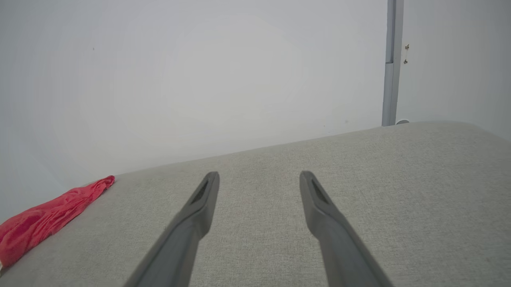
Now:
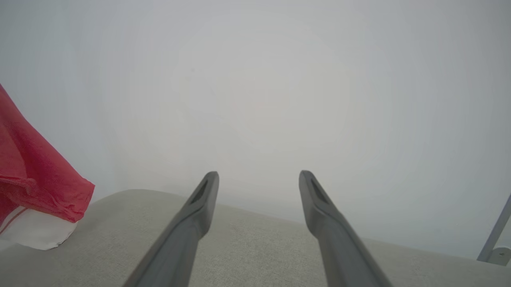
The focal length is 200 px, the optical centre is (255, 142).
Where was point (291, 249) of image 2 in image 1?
[227, 163]
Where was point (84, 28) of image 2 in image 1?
out of view
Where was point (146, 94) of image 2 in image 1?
[61, 91]
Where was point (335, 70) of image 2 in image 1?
[221, 10]
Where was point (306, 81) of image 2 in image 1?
[202, 27]
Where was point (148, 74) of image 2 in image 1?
[54, 70]
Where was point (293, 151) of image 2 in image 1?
[217, 95]
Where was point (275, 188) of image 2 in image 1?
[216, 135]
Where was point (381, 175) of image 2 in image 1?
[290, 91]
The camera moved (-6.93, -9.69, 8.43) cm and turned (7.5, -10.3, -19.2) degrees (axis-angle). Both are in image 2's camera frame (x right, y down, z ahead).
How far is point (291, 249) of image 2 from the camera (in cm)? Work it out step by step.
In image 1: (227, 163)
Lens distortion: small
Corrected for the turn = (227, 163) rotated by (-7.5, 10.3, 19.2) degrees = (253, 185)
Parallax in y = 185 - 249 = -64 px
Pixels from centre = 185 - 142 = 43 px
Depth = (focal length · move down - pixels from centre · move ahead) / parallax = (200 · (-9.69) - 43 · 8.43) / (-64) = (-1938 - 362.49) / (-64) = -2300.49 / (-64) = 35.9 cm
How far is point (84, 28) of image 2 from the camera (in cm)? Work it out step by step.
In image 1: out of view, so can't triangulate
Estimated depth ≈ 69.5 cm
